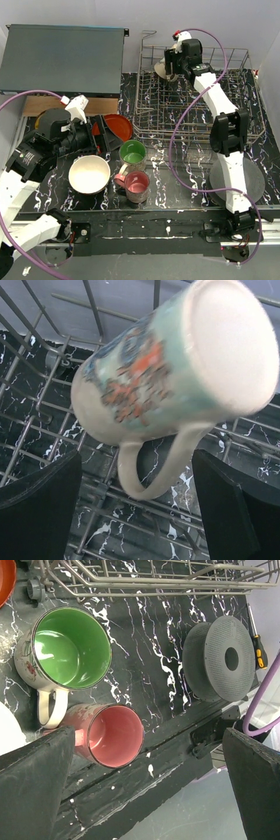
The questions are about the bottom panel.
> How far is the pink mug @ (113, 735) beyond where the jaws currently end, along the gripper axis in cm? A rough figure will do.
14 cm from the fingertips.
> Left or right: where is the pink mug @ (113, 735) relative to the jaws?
Left, no doubt.
